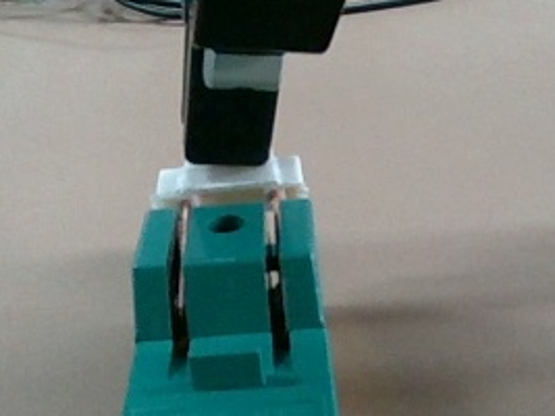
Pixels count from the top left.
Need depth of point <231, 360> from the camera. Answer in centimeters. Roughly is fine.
16 centimeters
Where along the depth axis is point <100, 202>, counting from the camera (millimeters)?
312 millimeters
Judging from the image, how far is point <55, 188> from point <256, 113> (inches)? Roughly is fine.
6 inches
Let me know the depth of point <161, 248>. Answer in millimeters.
180 millimeters
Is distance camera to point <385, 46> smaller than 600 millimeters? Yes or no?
Yes
